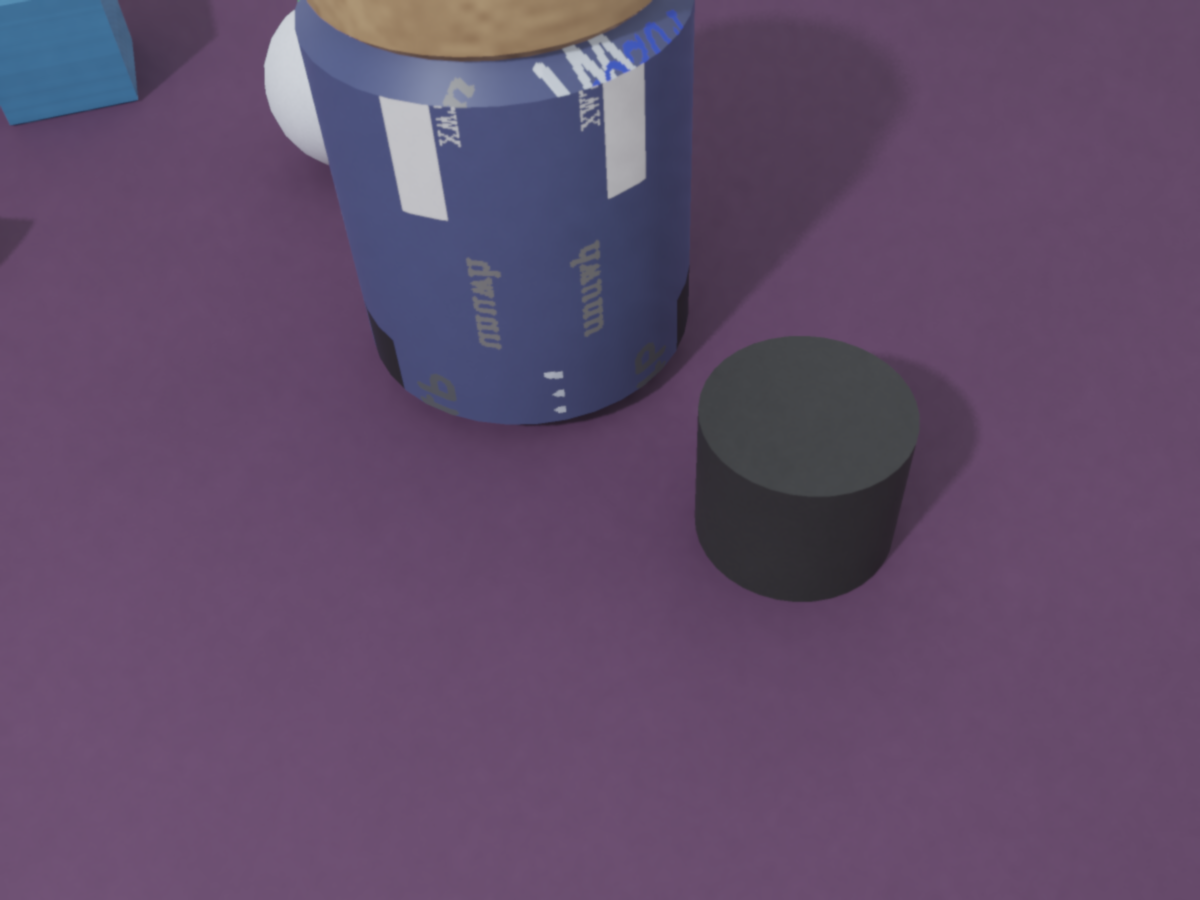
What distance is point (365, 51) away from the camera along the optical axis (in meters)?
0.187

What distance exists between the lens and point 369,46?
0.611 feet

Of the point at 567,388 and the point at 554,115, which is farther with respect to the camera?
the point at 567,388

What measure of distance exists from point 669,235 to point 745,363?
0.100ft

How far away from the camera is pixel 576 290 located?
0.701ft

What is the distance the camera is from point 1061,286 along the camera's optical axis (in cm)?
26.7

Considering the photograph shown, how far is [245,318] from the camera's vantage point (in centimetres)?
27.1

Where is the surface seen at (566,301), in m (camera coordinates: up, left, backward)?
(0.027, 0.006, -0.215)

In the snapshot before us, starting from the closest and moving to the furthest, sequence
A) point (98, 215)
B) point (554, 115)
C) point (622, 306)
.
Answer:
point (554, 115)
point (622, 306)
point (98, 215)

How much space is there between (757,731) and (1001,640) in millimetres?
47

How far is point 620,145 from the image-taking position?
0.644 feet

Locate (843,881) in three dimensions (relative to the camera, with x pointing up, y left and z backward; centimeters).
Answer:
(-6.6, -3.7, -18.0)

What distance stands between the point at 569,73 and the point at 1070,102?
188 mm

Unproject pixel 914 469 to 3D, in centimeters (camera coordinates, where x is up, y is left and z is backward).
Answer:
(-0.4, -6.2, -23.3)

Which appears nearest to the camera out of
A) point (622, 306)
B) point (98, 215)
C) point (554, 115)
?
point (554, 115)

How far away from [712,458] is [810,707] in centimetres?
4.6

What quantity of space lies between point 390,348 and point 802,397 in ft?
0.282

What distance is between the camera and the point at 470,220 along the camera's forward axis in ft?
0.653

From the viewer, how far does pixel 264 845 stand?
0.188 metres

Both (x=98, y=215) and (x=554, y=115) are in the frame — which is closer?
(x=554, y=115)

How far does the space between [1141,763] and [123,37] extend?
0.317m

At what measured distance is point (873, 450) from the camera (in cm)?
19.6

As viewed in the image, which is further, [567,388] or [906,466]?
[567,388]
